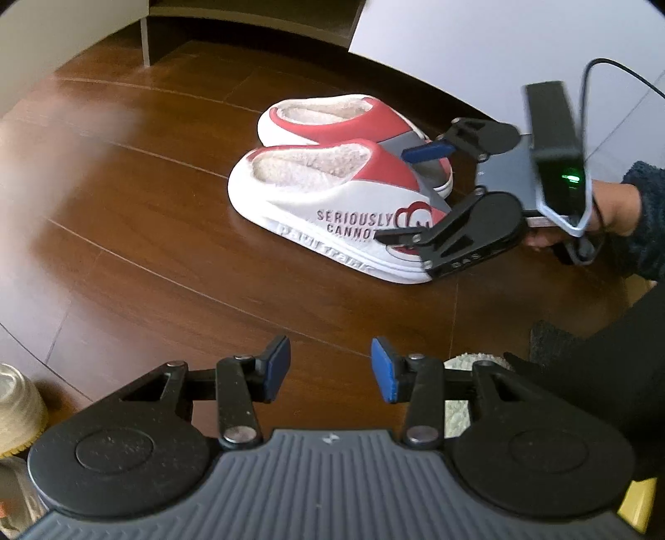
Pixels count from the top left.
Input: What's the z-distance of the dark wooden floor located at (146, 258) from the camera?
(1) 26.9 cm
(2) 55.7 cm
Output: 1
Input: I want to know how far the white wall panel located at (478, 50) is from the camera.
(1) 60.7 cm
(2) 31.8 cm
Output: 2
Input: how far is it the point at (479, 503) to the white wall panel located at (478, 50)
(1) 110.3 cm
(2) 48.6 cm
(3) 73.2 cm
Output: 2
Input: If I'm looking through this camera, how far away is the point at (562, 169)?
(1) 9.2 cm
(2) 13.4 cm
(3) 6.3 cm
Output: 2
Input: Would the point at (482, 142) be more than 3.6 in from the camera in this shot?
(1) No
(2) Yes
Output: 2
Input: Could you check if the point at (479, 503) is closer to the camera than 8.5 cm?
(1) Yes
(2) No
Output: 1
